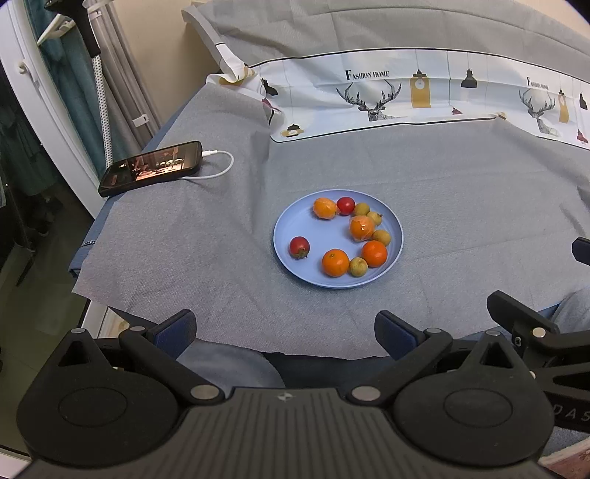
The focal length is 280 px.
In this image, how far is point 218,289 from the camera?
302mm

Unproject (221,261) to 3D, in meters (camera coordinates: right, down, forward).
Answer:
(-0.082, 0.019, 0.333)

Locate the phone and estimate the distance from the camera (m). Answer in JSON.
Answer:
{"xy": [151, 167], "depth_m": 0.344}

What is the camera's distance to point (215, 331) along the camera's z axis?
27.5cm

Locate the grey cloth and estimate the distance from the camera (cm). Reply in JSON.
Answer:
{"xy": [461, 206], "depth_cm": 43.2}

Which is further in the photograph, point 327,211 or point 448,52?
point 448,52

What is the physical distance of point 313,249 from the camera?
0.42 m

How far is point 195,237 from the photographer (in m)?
0.32

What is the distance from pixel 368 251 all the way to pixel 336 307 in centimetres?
9.0

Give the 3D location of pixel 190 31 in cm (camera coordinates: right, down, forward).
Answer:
(-33.8, -74.4, 69.0)

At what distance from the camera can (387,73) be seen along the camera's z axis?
61.2 cm

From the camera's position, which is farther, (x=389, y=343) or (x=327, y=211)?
(x=327, y=211)

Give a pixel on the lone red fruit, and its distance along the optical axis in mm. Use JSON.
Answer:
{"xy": [298, 247], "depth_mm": 401}

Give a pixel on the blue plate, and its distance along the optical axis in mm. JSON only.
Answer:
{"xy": [295, 226], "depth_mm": 449}

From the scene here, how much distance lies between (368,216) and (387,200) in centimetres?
8.2

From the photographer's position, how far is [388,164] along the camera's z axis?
536 mm

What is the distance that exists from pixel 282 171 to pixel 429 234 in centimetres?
32.5

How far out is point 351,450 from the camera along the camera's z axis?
0.134ft

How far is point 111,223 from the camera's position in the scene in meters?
0.29

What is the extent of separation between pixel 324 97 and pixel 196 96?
384mm

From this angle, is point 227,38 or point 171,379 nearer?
point 171,379
